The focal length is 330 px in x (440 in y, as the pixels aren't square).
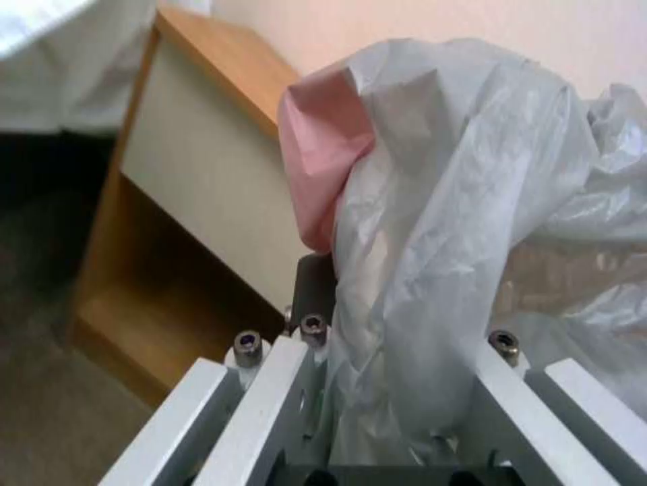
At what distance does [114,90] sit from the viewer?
0.43 meters

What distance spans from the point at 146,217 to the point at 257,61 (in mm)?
268

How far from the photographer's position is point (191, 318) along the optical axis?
2.049 feet

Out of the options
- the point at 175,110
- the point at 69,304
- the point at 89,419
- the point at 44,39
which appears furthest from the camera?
the point at 69,304

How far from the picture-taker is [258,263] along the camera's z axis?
421 millimetres

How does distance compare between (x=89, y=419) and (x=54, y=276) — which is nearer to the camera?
(x=89, y=419)

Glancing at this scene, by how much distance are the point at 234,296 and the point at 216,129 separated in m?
0.41

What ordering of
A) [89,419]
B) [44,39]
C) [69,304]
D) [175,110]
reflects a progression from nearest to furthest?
[44,39] < [175,110] < [89,419] < [69,304]

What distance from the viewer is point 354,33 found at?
627 millimetres

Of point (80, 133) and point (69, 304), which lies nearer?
point (80, 133)

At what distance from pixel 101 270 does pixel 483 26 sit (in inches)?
28.32

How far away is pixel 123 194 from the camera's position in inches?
17.46

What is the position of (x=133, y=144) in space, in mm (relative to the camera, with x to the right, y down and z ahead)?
(-230, -89, 395)

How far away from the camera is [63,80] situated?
0.26 metres

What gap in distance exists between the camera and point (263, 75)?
458mm

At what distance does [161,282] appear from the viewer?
2.070 feet

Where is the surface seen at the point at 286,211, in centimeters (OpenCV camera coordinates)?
(-4.5, -2.7, 39.1)

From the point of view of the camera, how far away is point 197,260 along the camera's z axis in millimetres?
728

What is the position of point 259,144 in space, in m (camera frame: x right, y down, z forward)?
(-0.072, -0.082, 0.369)

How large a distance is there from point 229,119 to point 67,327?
39.0 cm

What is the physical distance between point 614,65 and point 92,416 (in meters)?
0.97

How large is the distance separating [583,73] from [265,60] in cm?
57.4
